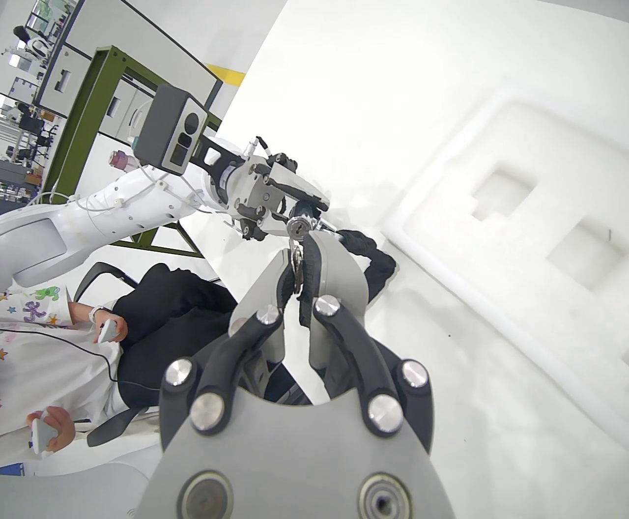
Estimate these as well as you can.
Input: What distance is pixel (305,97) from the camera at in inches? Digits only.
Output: 16.2
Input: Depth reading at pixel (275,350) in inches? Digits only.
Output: 3.4
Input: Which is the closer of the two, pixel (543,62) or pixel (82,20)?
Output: pixel (543,62)
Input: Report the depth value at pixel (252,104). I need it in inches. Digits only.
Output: 19.2
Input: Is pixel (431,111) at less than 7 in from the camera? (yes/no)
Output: No.
